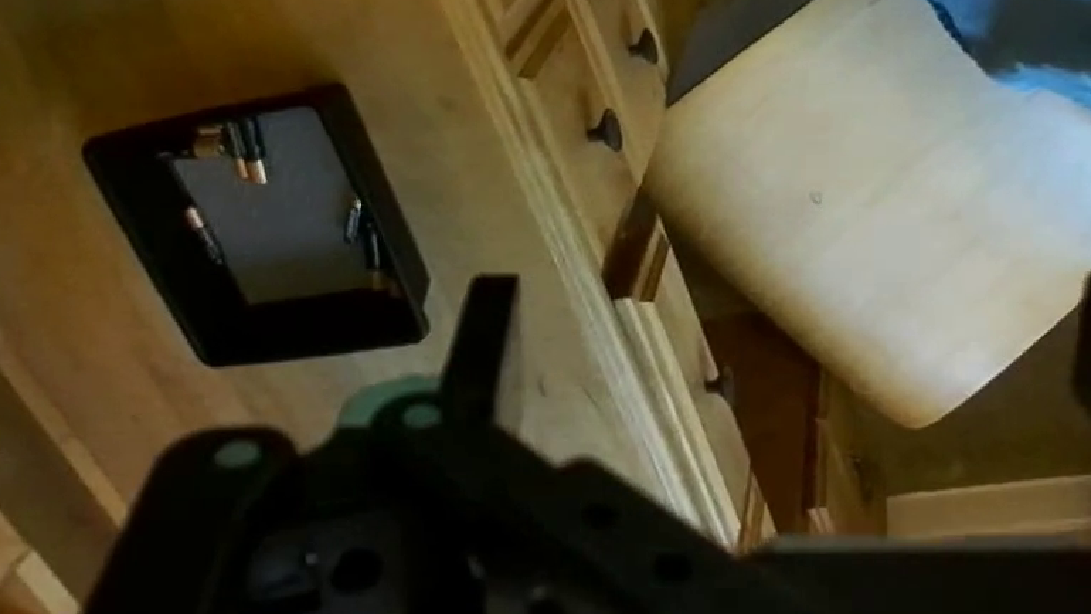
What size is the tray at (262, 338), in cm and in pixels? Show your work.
Actual size ≈ 17.4 cm
Edge pixels: (143, 266), (398, 205)
Size in the image = √((398 − 143)² + (266 − 205)²) = 262 px
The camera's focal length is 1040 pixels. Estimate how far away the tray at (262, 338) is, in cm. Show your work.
Depth = focal length × actual size / size in the image = 1040 × 17.4 / 262 = 69.1 cm
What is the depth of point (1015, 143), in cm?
93.2
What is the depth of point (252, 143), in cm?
65.5
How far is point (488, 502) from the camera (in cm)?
9.4
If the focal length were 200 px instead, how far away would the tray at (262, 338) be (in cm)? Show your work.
Depth = focal length × actual size / size in the image = 200 × 17.4 / 262 = 13.3 cm
